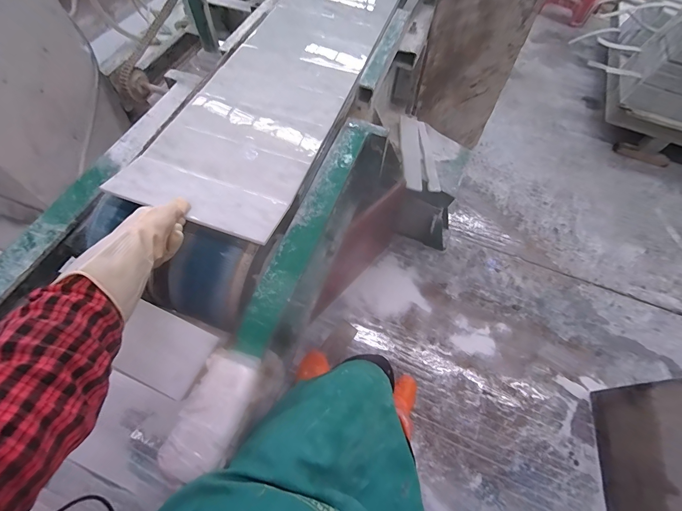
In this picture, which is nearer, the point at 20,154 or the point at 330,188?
the point at 330,188

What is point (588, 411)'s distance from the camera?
43.00 inches

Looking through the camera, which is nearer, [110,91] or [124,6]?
[110,91]

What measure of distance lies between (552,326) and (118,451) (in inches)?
61.14

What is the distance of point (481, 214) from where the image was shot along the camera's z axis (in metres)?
1.490

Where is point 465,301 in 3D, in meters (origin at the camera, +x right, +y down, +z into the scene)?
(0.494, 0.183, 1.284)

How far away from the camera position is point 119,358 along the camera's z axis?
1.623 feet

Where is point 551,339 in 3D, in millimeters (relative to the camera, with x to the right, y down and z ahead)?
(801, 319, 1232)

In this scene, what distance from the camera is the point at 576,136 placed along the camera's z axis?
174.0 cm

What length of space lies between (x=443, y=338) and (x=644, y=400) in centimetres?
57.6

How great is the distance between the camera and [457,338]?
1225 millimetres

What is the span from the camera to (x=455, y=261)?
137.1 centimetres

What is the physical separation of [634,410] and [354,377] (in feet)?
3.123

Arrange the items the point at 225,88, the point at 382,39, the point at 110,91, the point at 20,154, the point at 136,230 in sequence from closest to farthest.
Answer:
the point at 136,230 → the point at 225,88 → the point at 382,39 → the point at 20,154 → the point at 110,91

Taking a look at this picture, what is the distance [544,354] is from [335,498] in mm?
1084

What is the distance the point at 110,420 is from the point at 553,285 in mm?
1663

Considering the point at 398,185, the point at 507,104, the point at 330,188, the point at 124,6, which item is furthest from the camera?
the point at 124,6

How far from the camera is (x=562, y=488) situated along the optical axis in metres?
1.012

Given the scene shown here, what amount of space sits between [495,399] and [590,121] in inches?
63.85

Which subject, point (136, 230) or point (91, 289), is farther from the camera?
point (136, 230)

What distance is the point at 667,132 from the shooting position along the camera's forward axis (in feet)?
5.060

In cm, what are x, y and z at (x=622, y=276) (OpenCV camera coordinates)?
(117.9, 8.9, 135.6)

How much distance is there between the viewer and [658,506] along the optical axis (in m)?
0.849
